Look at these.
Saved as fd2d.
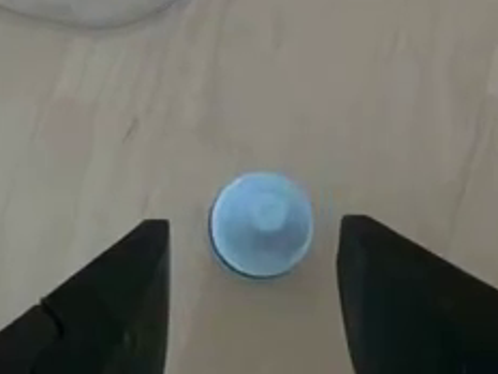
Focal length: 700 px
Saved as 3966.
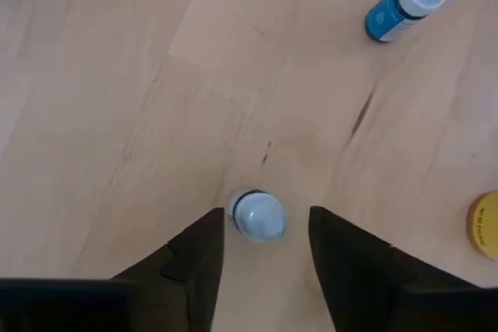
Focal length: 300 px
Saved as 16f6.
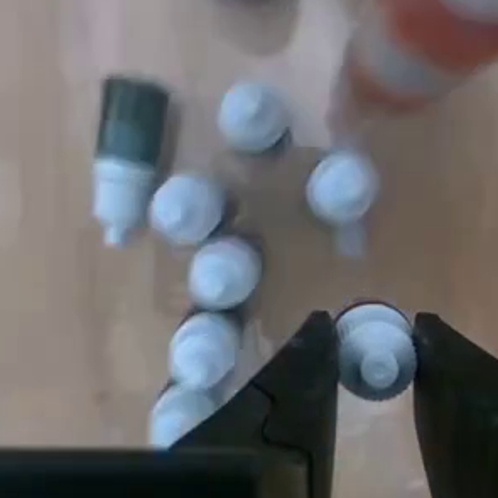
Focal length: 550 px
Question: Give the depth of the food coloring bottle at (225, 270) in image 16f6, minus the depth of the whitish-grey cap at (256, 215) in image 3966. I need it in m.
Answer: 0.028

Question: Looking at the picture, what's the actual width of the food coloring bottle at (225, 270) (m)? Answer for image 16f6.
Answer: 0.019

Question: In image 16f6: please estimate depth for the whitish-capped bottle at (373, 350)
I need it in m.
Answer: 0.094

